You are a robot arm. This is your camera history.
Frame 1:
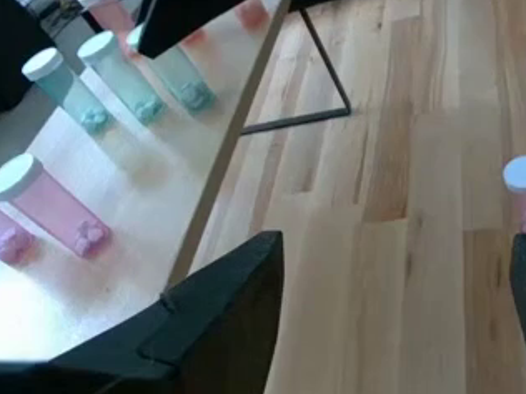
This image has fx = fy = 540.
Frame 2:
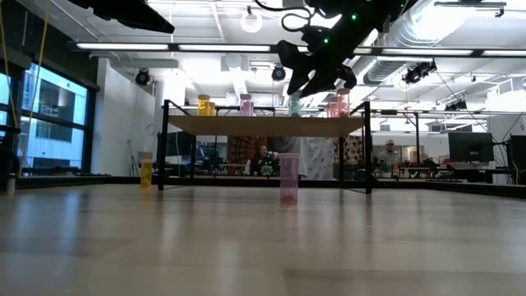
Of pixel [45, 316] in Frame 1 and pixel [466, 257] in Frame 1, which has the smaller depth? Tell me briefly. Looks like pixel [45, 316] in Frame 1.
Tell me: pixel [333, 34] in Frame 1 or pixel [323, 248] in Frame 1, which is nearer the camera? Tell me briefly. Pretty sure it's pixel [323, 248] in Frame 1.
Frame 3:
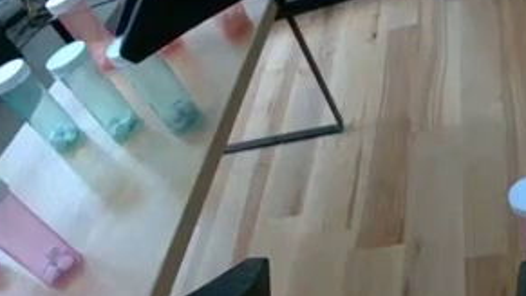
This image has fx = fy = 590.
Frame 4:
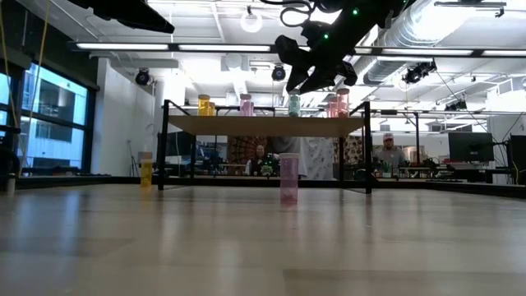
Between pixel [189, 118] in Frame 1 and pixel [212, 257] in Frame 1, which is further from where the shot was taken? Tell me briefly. The more distant is pixel [212, 257] in Frame 1.
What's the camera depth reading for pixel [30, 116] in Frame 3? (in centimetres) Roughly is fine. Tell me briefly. Roughly 41cm from the viewpoint.
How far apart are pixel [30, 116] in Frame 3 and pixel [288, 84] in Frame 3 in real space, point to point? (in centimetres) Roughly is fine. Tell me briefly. I get 30cm.
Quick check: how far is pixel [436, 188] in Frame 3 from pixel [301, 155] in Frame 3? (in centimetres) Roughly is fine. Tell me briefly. Roughly 15cm.
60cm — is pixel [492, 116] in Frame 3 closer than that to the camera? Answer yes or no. Yes
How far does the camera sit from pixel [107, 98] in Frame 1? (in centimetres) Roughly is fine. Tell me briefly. Maybe 45cm.
